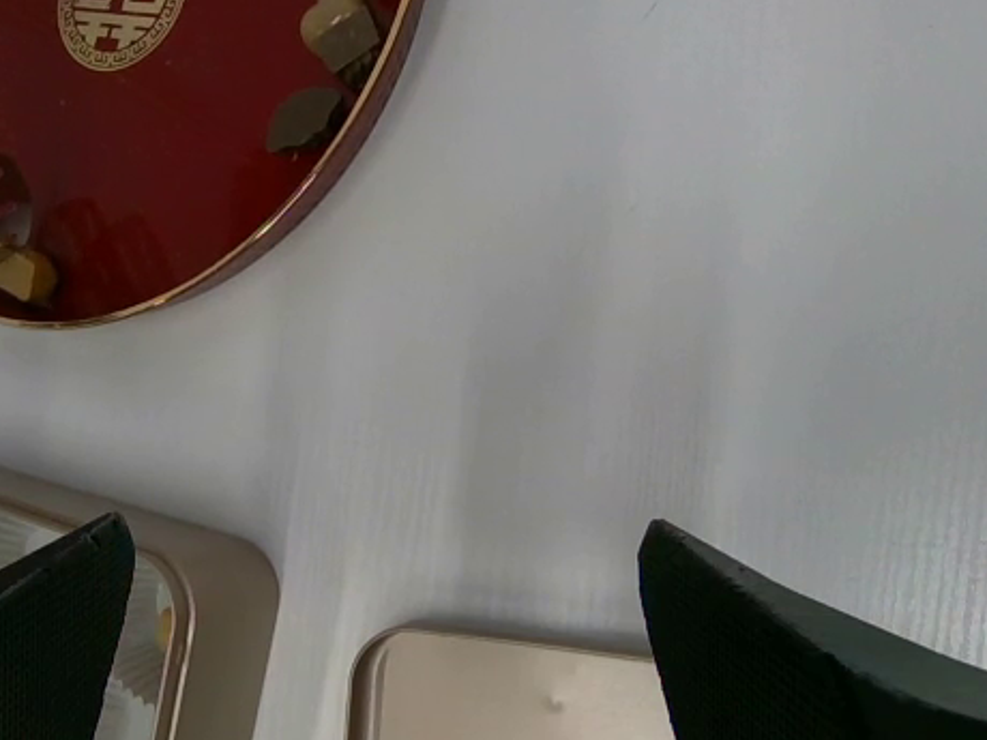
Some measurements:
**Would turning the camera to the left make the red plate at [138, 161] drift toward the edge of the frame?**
no

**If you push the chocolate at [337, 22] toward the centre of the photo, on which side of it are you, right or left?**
left

